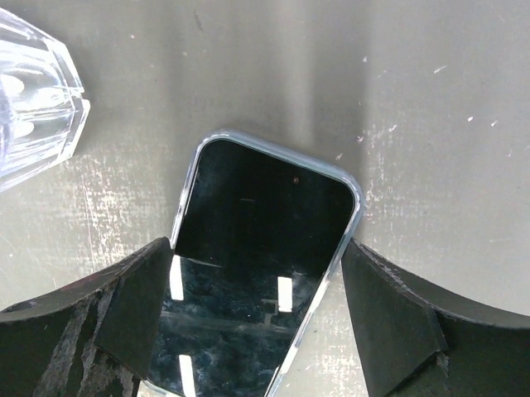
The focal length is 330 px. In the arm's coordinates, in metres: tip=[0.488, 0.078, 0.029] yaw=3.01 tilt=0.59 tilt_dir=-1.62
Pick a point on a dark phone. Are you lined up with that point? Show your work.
Dark phone: at (266, 221)
Spot straight below the gripper: (256, 245)
Gap right in the image ≈ 0.005 m
Gap up in the image ≈ 0.012 m
Image right, in the arm's axes = (cos(yaw), sin(yaw)) = (cos(3.01), sin(3.01)) = (-0.991, 0.131)
Image up, in the arm's axes = (-sin(yaw), cos(yaw)) = (-0.131, -0.991)
Move = gap right × image right + gap up × image up = 0.005 × (-0.991, 0.131) + 0.012 × (-0.131, -0.991) = (-0.007, -0.011) m
Target = tip + move = (0.488, 0.078) + (-0.007, -0.011) = (0.481, 0.067) m
Distance to move = √((-0.007)² + (-0.011)²) = 0.013 m
Lined up (within 0.02 m)? 0.013 < 0.02, so yes
